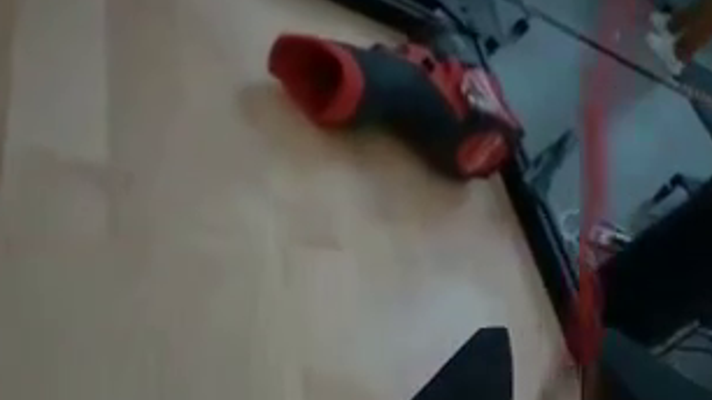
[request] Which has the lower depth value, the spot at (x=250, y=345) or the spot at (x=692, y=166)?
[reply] spot at (x=250, y=345)
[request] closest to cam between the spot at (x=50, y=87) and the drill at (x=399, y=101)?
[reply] spot at (x=50, y=87)
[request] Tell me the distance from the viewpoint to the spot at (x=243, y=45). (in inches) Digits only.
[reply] 19.7
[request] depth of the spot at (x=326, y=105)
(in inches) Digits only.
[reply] 18.9
